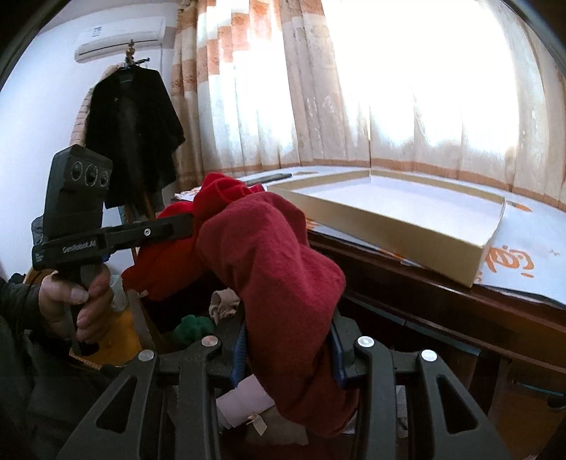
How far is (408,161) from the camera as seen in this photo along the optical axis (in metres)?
0.569

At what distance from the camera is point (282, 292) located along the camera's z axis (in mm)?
82

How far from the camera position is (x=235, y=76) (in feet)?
2.750

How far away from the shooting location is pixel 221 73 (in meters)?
0.918

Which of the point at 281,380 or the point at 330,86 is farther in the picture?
the point at 330,86

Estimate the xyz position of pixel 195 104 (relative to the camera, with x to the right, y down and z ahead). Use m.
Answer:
(-0.659, -1.012, 1.244)

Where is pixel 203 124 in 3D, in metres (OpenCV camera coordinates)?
(-0.559, -0.812, 1.244)

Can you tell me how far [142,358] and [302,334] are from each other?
6.4cm

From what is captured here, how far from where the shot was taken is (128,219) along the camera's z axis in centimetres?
121.7

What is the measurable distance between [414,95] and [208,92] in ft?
3.931

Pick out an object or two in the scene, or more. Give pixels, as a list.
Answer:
- open drawer (198,318)

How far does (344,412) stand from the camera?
79 millimetres

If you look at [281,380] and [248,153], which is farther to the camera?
[248,153]

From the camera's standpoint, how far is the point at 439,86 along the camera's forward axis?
1.201 feet

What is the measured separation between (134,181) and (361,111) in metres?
1.150

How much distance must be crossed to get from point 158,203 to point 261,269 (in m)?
1.466

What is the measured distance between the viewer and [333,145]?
735 mm

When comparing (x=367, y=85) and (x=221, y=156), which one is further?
(x=221, y=156)
